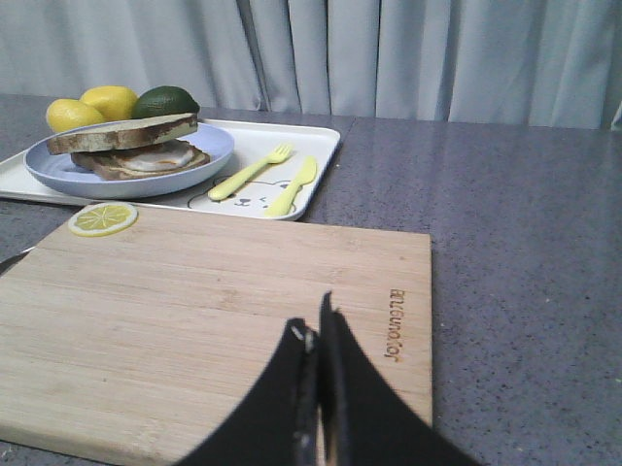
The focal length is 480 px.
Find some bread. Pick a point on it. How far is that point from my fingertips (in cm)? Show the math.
Where the fingertips would meet: at (320, 353), depth: about 11.7 cm
Bread: at (146, 131), depth: about 48.4 cm
Forward = object depth - fingertip depth = 48.4 - 11.7 = 36.7 cm
Right of the fingertips: about -16.6 cm
Down from the fingertips: about -12.3 cm
Total distance = sqrt(forward^2 + right^2 + down^2) = sqrt(36.7^2 + (-16.6)^2 + (-12.3)^2) = 42.1 cm
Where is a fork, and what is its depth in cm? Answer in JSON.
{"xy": [221, 191], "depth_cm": 51.3}
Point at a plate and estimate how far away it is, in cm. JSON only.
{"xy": [51, 170], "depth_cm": 53.1}
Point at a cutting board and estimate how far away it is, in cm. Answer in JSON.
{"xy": [139, 330], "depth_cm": 32.0}
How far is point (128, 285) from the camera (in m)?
0.362
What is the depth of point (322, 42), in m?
0.716
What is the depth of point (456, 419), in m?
0.275
